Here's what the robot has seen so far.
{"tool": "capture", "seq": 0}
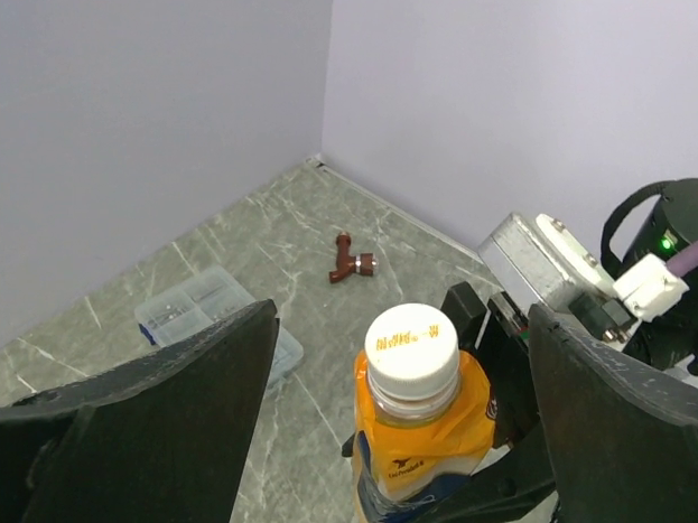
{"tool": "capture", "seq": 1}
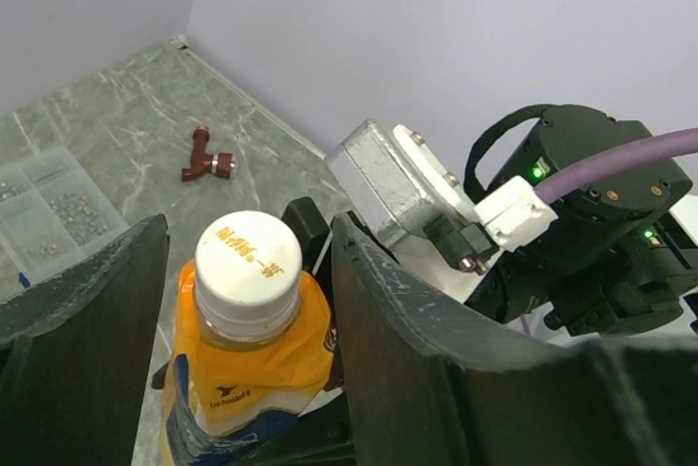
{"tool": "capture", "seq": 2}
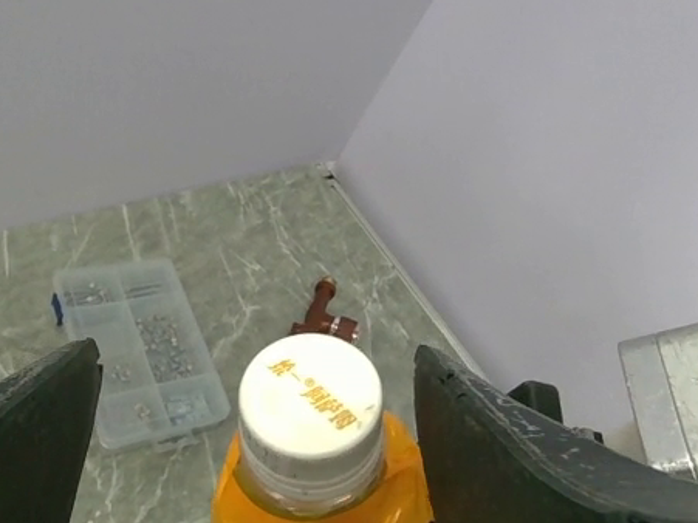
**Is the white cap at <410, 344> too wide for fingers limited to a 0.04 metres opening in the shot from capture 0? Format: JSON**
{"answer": false}

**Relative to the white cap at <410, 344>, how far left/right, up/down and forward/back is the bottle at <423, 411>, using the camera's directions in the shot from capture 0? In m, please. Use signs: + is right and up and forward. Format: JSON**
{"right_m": 0.004, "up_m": -0.023, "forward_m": 0.007}

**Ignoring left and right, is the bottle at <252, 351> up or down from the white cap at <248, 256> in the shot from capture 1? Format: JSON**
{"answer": "down"}

